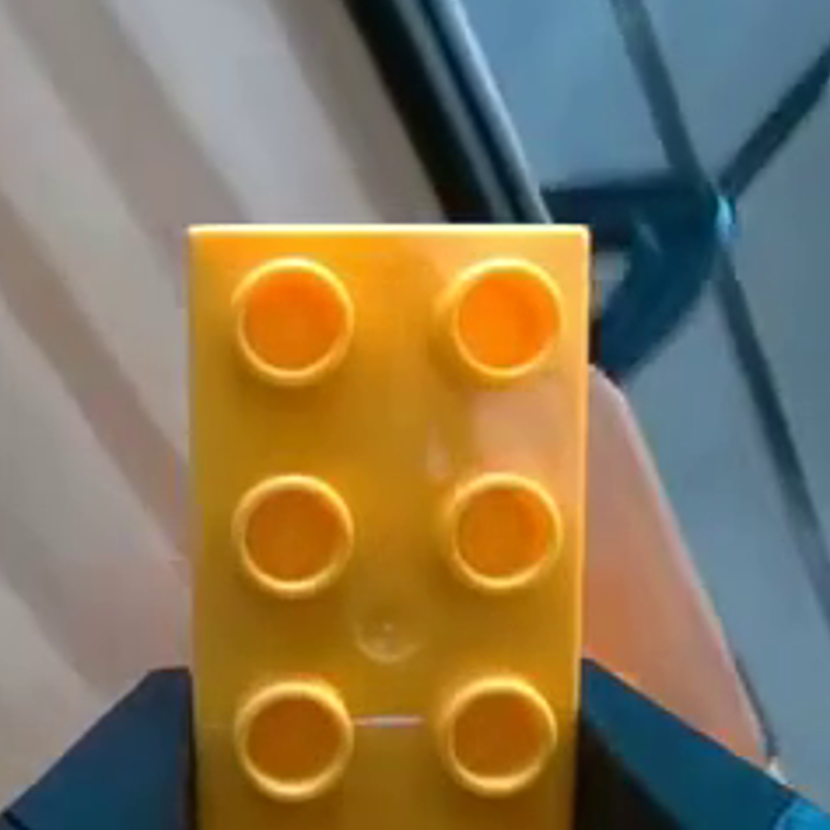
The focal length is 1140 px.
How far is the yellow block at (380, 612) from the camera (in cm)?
9.1
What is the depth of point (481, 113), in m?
0.350
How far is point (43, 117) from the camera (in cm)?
28.1
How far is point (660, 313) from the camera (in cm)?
38.5
